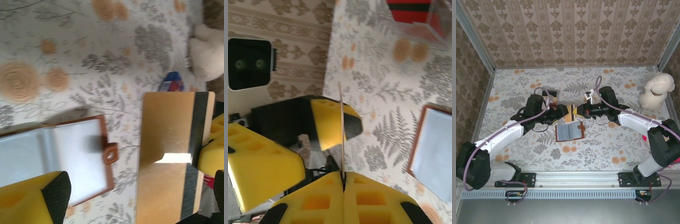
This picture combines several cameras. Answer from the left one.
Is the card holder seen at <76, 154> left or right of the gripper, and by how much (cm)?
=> Left 7.5cm.
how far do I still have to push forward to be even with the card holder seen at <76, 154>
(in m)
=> 0.101m.
